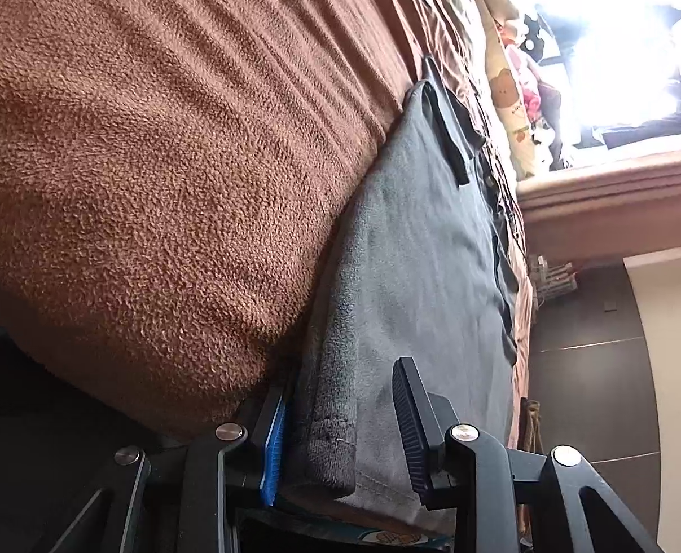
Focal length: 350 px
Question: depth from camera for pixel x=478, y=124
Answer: Depth: 71.7 cm.

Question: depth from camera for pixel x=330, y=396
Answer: Depth: 10.1 cm.

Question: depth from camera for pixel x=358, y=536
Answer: Depth: 54.6 cm.

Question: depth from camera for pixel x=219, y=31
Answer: Depth: 10.7 cm.

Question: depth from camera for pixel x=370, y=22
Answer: Depth: 28.0 cm.

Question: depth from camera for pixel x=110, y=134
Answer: Depth: 6.8 cm.

